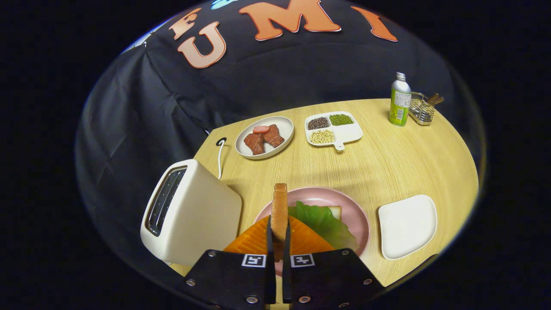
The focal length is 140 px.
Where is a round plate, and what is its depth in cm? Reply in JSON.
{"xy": [284, 123], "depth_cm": 48.3}
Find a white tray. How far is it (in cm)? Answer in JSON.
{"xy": [347, 132], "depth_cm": 36.2}
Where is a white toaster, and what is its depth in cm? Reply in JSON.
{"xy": [190, 222], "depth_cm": 15.2}
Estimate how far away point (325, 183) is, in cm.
28.9
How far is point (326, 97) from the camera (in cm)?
58.8
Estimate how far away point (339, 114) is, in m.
0.433
